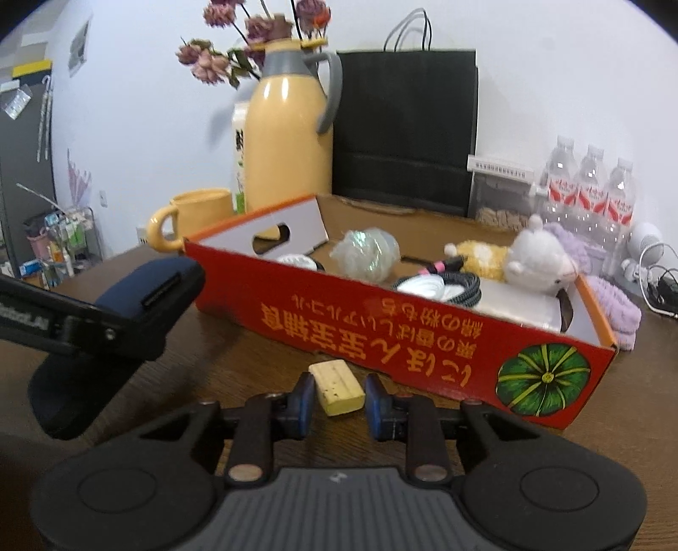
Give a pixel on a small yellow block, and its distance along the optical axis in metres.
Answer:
[337,386], 0.149 metres

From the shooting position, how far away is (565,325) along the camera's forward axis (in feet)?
0.701

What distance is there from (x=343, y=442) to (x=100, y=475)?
140mm

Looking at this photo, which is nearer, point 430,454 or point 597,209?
point 430,454

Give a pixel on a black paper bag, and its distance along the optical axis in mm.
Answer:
[407,127], 444 mm

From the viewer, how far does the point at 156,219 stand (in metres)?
0.358

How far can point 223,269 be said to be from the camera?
232mm

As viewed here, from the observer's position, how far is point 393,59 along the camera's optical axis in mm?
400

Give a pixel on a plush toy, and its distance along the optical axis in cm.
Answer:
(538, 259), 21.1 cm

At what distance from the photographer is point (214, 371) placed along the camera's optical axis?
211 mm

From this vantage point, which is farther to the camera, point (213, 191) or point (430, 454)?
point (213, 191)

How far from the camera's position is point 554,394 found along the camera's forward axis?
155 mm

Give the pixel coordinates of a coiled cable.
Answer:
(449, 286)

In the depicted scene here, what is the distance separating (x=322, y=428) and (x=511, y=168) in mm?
400

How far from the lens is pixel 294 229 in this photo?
37.9cm

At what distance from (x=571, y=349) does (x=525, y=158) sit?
483 millimetres

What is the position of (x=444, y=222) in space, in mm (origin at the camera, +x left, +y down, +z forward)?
(-126, -101, 357)

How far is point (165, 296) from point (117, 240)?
1517mm

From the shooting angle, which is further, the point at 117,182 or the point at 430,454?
the point at 117,182

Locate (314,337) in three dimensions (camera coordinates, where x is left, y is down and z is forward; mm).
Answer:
(18, 22, 221)

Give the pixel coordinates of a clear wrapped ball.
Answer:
(365, 250)

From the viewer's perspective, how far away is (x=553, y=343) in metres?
0.143
